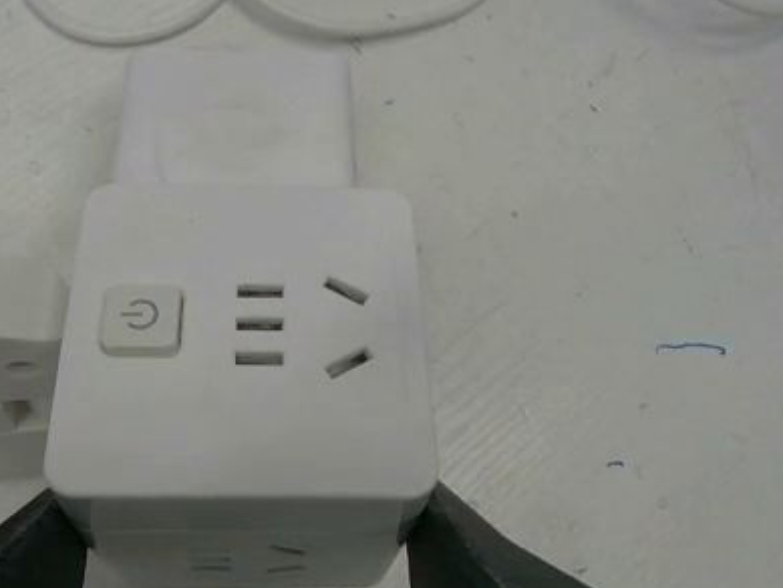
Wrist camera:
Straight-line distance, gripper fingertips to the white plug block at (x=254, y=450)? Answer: The white plug block at (x=254, y=450) is 3.4 centimetres away.
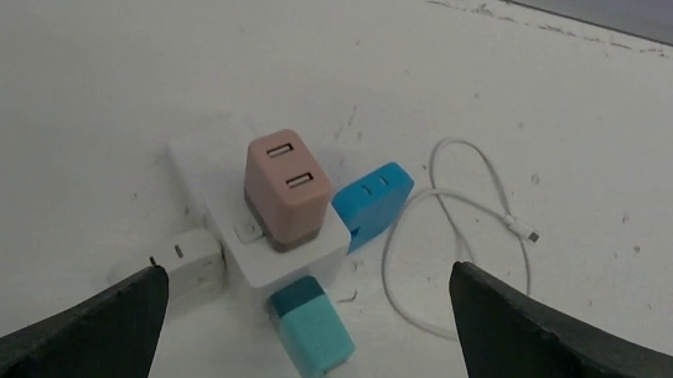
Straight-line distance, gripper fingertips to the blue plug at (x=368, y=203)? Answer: The blue plug at (x=368, y=203) is 12.2 centimetres away.
